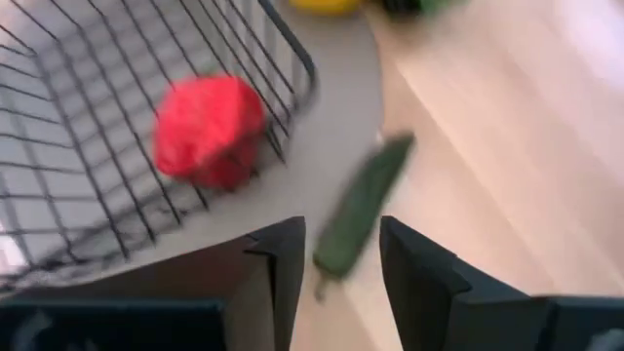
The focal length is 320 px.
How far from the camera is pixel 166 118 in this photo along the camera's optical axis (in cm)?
21.2

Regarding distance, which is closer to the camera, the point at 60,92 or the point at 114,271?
the point at 114,271

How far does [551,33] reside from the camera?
0.929 ft

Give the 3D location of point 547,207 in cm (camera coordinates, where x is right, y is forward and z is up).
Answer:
(18.6, 24.4, -2.6)

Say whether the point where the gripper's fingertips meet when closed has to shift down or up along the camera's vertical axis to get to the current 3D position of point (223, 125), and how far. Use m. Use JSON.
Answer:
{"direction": "up", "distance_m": 0.050}

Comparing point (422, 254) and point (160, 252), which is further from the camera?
point (160, 252)

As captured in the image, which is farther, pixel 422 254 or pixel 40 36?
pixel 40 36

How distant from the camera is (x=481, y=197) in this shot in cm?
25.0

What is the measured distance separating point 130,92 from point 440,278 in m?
0.323

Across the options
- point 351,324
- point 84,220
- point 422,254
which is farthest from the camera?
point 84,220

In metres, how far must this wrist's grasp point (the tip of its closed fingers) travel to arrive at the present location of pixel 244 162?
0.144

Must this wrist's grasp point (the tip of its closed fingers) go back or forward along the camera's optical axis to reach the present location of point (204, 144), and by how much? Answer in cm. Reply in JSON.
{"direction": "forward", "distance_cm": 9.6}

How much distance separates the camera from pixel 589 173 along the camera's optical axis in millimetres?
248

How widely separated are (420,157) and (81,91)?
0.325 m

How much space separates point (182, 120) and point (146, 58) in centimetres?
14.6

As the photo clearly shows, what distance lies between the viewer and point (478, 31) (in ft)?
0.949

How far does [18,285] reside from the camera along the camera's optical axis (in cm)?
25.8

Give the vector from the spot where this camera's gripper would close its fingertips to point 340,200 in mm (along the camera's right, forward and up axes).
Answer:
(14, 148, -3)

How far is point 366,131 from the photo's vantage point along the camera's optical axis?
0.892 ft

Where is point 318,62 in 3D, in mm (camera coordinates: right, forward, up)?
(7, 291, 103)

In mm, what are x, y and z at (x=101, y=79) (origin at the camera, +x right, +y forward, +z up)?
(-204, 305, 92)

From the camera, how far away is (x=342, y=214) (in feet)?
0.806

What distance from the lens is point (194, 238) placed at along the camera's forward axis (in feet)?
0.857

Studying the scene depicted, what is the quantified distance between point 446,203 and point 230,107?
0.592ft

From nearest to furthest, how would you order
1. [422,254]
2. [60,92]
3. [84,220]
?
[422,254]
[84,220]
[60,92]

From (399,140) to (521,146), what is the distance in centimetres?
10.0

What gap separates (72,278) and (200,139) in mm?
175
